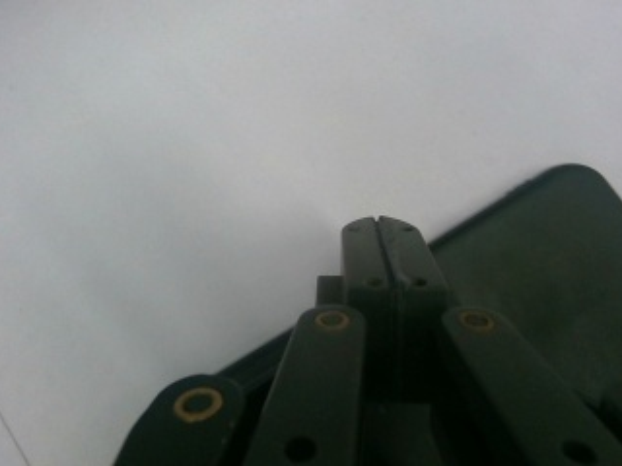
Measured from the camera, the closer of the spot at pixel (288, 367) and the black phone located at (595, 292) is the spot at pixel (288, 367).
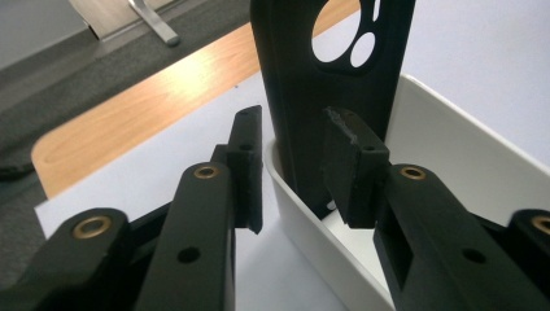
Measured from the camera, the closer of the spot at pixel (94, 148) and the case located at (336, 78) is the case located at (336, 78).
